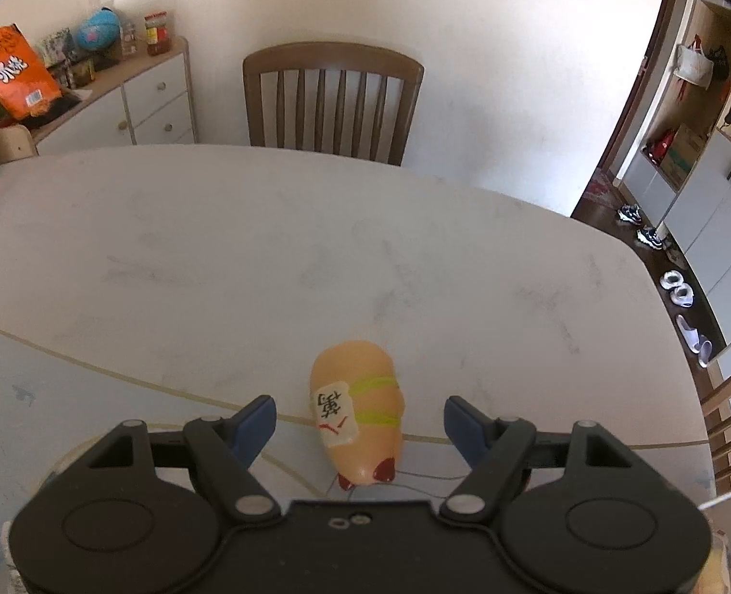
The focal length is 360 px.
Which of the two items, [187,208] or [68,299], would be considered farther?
[187,208]

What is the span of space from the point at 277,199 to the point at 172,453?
0.952 ft

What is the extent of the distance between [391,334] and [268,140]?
882 millimetres

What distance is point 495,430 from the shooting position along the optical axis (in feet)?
0.33

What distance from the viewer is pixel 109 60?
0.70 m

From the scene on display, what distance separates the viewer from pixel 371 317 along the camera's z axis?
0.26 m

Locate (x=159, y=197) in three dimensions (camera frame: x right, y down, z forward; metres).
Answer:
(-0.215, -0.108, 0.322)

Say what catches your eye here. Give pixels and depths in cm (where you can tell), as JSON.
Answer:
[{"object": "white cabinet", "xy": [148, 105], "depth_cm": 72.0}, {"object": "orange snack bag", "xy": [14, 71]}, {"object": "small peach-coloured pig toy", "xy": [362, 413], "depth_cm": 16.3}, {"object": "wooden chair", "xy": [340, 102], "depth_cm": 87.9}]

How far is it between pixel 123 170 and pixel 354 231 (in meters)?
0.31

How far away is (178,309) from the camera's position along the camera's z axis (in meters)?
0.24

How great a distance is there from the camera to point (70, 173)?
0.35 meters

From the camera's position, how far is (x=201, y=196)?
0.33m

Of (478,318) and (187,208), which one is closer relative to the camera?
(478,318)

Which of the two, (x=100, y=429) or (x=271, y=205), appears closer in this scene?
(x=100, y=429)

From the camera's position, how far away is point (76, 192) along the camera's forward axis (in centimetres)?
32.6

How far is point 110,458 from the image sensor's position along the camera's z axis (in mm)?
62

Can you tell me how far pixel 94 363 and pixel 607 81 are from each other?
1.21 meters

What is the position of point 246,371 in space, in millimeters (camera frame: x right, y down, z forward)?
(-76, 47, 219)
